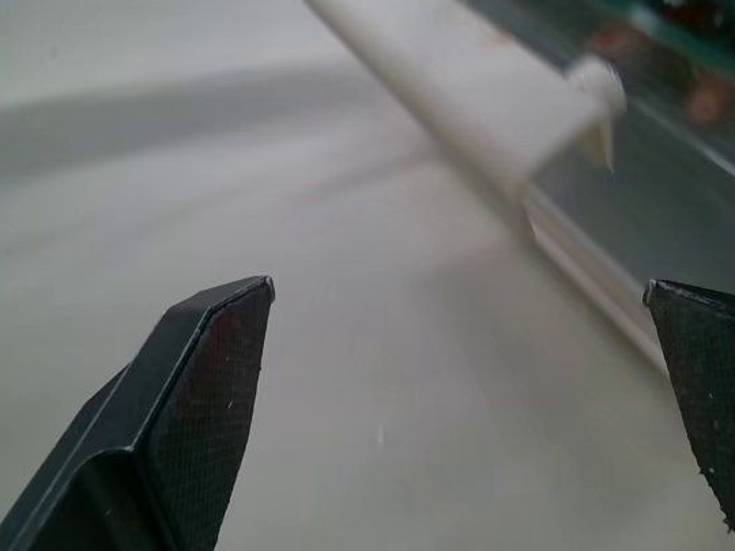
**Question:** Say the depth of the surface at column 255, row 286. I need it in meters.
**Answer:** 0.096 metres.

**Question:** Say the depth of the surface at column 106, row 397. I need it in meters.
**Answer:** 0.065 metres.

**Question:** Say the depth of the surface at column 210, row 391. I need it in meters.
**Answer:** 0.072 metres.

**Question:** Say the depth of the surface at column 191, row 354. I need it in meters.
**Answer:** 0.070 metres.

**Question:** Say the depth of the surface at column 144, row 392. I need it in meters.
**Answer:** 0.064 metres.

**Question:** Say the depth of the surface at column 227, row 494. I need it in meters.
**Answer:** 0.077 metres.

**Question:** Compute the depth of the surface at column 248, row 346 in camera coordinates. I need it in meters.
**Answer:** 0.088 metres.

